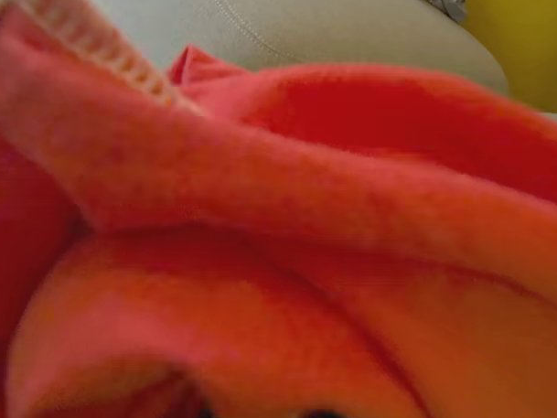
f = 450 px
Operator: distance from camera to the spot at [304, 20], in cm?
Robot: 53.4 cm
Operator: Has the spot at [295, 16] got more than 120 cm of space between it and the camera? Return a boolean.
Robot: false
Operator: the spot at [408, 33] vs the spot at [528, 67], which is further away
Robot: the spot at [528, 67]
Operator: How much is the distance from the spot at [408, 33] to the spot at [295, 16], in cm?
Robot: 17.0 cm
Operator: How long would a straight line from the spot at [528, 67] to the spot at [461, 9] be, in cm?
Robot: 15.6 cm
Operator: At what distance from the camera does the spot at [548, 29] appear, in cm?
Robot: 73.3 cm
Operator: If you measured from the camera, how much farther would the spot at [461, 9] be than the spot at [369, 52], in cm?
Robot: 18.2 cm
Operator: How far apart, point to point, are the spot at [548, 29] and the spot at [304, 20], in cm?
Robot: 46.6 cm
